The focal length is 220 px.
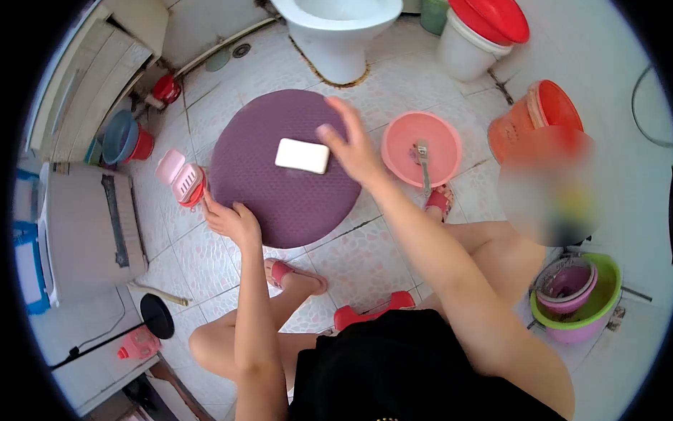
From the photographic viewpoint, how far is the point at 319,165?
16.18 inches

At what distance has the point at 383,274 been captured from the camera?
75.3 centimetres

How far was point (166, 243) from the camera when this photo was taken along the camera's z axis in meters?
0.791

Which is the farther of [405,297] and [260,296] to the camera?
[405,297]

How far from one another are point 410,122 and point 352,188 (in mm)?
453

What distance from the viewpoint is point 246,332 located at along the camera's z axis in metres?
0.302

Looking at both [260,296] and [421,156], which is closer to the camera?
[260,296]

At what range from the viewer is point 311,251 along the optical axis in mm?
783

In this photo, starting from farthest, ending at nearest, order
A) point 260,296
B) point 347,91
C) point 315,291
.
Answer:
1. point 347,91
2. point 315,291
3. point 260,296

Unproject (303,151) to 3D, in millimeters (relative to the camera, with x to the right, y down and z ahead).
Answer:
(-64, -112, 409)

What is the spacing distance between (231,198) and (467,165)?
80.5 cm

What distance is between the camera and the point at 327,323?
74.8 centimetres

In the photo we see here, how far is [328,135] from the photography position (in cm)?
33.1

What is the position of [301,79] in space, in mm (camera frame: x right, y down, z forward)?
(-151, -547, 802)

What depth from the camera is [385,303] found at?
0.745m

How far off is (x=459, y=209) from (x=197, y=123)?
1.185 m

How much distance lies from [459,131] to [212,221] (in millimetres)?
891

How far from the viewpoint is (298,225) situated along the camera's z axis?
1.397ft

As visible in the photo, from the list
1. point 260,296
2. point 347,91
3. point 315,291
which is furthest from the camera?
point 347,91

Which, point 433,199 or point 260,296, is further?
point 433,199

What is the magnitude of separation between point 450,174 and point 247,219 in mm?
663

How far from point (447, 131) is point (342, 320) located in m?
0.777

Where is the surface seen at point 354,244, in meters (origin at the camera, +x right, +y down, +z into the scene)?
(0.065, 0.118, 0.772)
